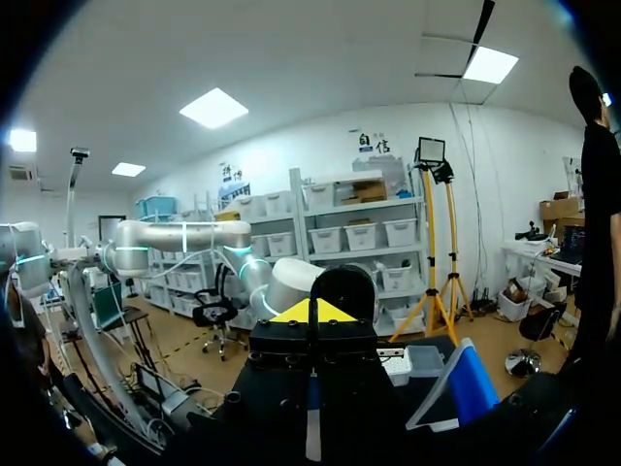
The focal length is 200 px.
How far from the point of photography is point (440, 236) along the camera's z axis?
6.504 ft

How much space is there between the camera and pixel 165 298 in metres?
2.76

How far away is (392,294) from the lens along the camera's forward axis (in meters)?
1.70

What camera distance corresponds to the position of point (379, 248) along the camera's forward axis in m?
1.77

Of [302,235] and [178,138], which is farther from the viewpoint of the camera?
[178,138]

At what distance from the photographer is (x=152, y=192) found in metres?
3.48

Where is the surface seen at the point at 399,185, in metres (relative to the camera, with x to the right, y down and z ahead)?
(0.954, -0.458, 2.142)

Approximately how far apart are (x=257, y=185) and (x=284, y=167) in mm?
450

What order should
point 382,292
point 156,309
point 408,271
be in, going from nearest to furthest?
1. point 408,271
2. point 382,292
3. point 156,309

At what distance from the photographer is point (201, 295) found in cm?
226.0

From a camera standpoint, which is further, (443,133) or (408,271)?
(443,133)

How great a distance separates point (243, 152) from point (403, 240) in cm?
241.0

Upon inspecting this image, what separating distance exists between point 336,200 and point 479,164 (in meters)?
1.90

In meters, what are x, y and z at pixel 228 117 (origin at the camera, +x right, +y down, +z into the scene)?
(-1.023, -1.292, 2.040)

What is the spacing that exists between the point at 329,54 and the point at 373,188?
1360mm

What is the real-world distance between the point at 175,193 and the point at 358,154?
3.29m

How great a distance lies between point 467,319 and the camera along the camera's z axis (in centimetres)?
164.8

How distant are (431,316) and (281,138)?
8.877ft

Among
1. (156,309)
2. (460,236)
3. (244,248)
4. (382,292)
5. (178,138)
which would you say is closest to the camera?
(244,248)

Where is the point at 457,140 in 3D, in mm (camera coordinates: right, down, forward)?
(1761, -1062, 1906)

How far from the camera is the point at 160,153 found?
2.52m

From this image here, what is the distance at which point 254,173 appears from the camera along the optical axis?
265.8 cm
